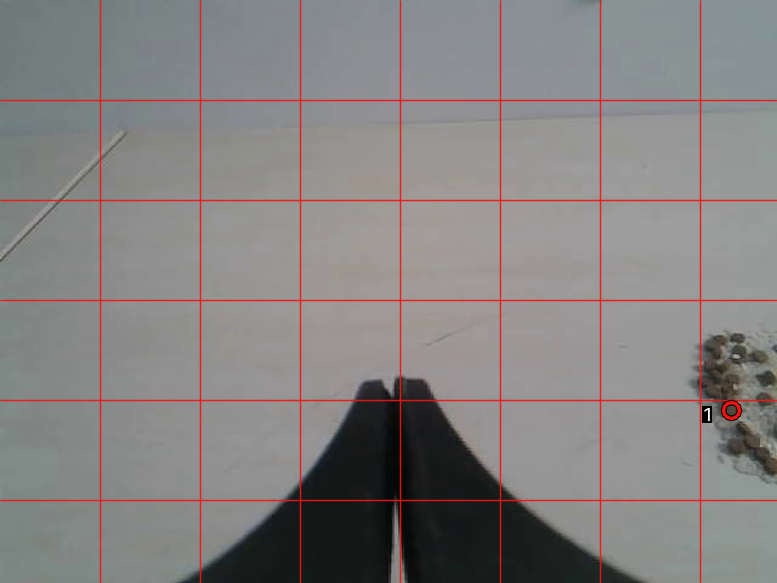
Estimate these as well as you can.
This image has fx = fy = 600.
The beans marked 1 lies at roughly 32.3 cm from the camera.
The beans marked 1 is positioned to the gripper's right.
